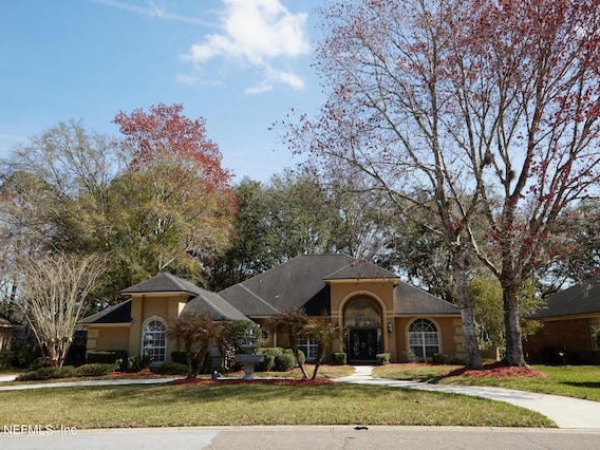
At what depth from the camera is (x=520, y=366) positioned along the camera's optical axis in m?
17.1

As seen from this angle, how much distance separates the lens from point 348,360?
2669 centimetres

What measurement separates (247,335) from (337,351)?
8.13 metres

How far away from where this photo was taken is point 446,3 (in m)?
17.1

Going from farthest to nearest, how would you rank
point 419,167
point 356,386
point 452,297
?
point 452,297, point 419,167, point 356,386

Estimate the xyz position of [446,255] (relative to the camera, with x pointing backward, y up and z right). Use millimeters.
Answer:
(-39813, -2546, 12355)

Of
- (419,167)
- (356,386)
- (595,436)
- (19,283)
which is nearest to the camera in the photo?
(595,436)

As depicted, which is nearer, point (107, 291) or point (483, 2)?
point (483, 2)

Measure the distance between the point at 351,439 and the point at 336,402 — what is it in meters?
3.31

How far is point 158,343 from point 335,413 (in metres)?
15.5

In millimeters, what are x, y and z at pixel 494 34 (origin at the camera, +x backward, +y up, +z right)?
(-15641, 6325, 6466)

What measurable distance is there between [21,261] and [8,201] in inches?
227

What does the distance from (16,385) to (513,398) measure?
1702 cm

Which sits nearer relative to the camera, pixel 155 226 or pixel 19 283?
pixel 19 283

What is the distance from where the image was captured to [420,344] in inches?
1032

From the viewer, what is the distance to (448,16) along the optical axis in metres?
17.0

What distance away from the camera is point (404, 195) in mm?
18657

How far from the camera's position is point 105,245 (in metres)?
28.4

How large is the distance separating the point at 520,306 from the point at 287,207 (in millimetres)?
19839

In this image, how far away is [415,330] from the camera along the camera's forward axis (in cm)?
2652

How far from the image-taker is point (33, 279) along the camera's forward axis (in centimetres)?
2062

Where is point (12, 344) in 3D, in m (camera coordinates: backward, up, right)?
(-29.97, -7.63, -18.30)

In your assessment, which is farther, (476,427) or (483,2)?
(483,2)
